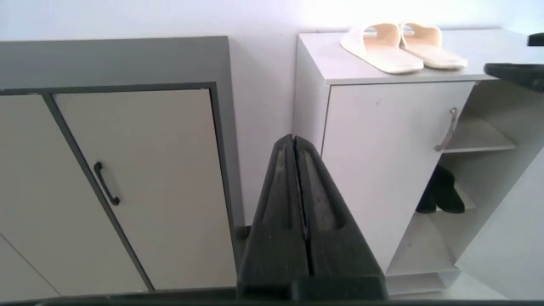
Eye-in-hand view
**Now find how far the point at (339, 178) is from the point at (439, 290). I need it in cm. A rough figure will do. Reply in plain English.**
roughly 63 cm

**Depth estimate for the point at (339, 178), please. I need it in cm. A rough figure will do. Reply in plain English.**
It's about 53 cm away.

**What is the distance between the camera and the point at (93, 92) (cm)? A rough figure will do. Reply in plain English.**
Roughly 39 cm.

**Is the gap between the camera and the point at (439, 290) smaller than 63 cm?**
No

